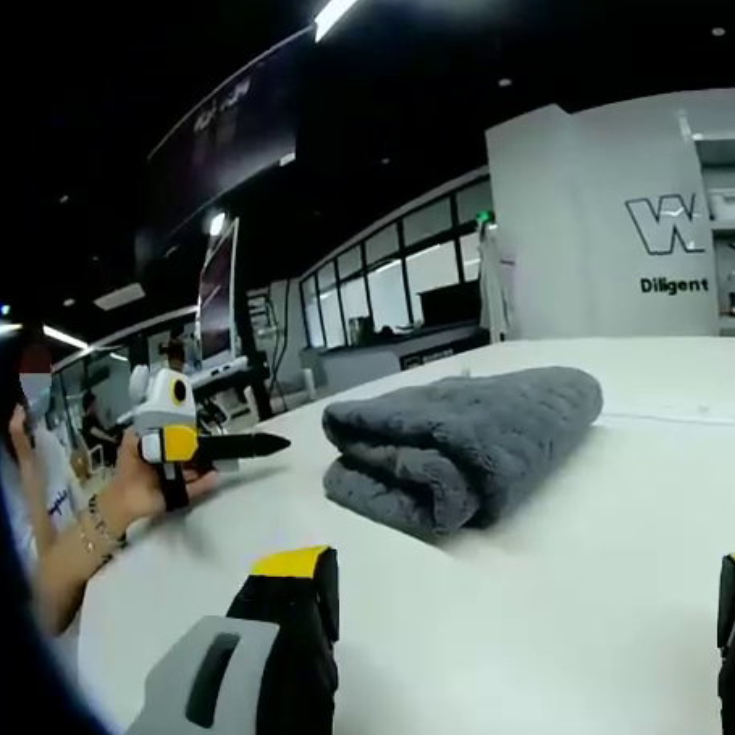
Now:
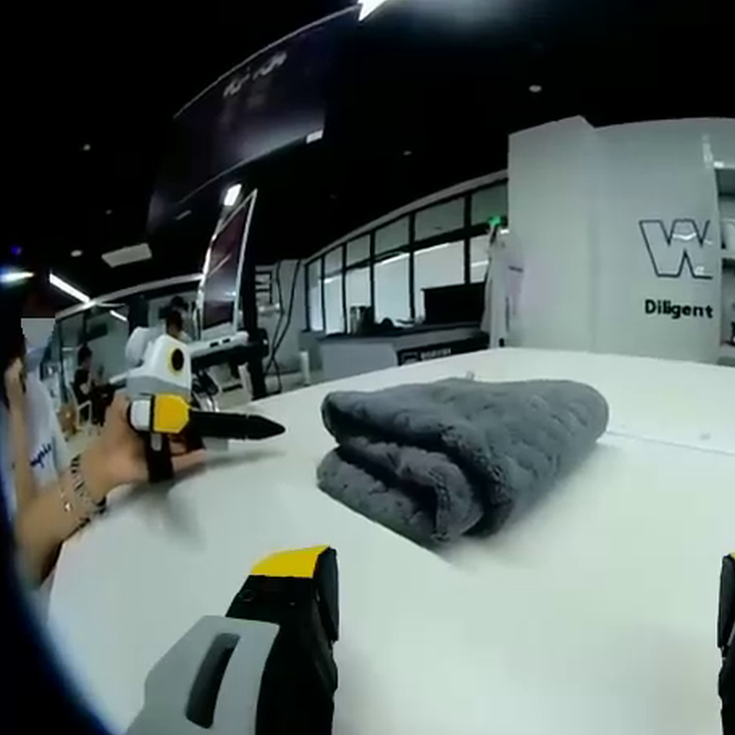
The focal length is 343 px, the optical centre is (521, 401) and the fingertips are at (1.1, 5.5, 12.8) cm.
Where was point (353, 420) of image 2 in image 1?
[352, 428]
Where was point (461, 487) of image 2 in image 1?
[455, 480]
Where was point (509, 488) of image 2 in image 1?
[501, 477]
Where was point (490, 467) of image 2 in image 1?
[480, 458]
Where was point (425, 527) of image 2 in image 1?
[426, 523]
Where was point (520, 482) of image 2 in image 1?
[512, 470]
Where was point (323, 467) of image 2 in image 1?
[329, 477]
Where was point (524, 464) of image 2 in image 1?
[514, 452]
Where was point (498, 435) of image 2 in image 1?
[487, 427]
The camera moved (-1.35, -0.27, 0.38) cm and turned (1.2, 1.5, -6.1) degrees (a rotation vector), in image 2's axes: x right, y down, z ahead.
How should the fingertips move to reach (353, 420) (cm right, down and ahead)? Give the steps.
Same point in image 1: (352, 428)
Lens distortion: too large to triangulate
Estimated depth ≈ 23.4 cm
Right of the camera ≈ -12.6 cm
Down from the camera ≈ 1.4 cm
From the fingertips = (right, down, depth) - fingertips = (-12.6, 1.4, 23.4) - (1.1, 5.5, 12.8) = (-13.7, -4.1, 10.6) cm
Between the fingers? no
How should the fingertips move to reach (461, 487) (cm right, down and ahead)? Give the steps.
Same point in image 1: (455, 480)
Lens distortion: small
With the camera's turn undone = (455, 480) rotated by (-1.2, -1.5, 6.1) degrees = (437, 480)
Disparity in x = 437 - 461 = -24 px
Pixels from centre = 437 - 521 = -84 px
Depth = (focal length * move right - pixels from centre * move ahead) / disparity = (343 * (-1.35) - (-84) * 0.38) / (-24) = (-463.05 - (-31.92)) / (-24) = -431.13 / (-24) = 18.0 cm
Right of the camera ≈ -3.3 cm
Down from the camera ≈ 4.6 cm
From the fingertips = (right, down, depth) - fingertips = (-3.3, 4.6, 18.0) - (1.1, 5.5, 12.8) = (-4.4, -0.9, 5.2) cm
Between the fingers? no
